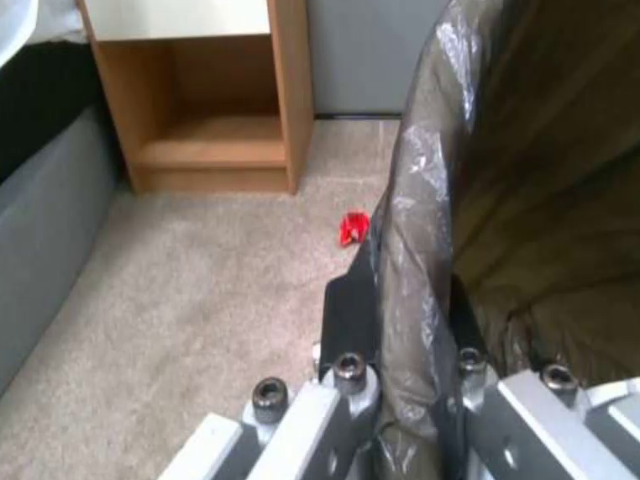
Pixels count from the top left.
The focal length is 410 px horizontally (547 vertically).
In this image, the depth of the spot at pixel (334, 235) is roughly 89 centimeters.
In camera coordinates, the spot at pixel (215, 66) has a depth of 122 centimeters.
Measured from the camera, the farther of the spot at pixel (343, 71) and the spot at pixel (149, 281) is the spot at pixel (343, 71).
